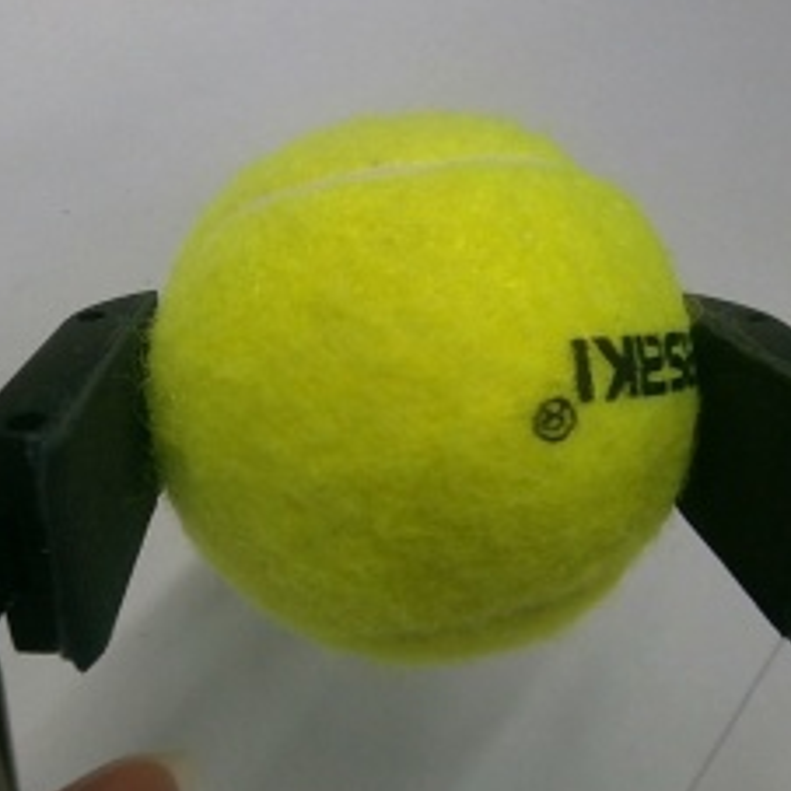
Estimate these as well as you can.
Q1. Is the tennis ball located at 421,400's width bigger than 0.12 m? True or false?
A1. false

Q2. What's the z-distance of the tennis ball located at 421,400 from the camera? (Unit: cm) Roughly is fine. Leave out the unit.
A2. 8

